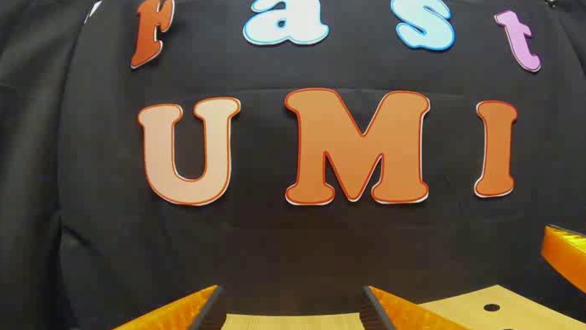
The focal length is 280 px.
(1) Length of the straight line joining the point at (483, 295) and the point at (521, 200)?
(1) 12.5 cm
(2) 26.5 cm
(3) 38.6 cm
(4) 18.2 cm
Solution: (3) 38.6 cm
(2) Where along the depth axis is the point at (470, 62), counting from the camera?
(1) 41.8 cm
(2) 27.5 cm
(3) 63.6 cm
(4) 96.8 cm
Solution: (3) 63.6 cm
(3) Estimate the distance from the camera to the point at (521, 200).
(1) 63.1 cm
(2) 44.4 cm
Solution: (1) 63.1 cm
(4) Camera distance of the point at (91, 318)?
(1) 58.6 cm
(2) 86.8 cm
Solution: (1) 58.6 cm
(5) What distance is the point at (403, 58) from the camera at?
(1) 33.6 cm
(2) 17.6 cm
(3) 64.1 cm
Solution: (3) 64.1 cm
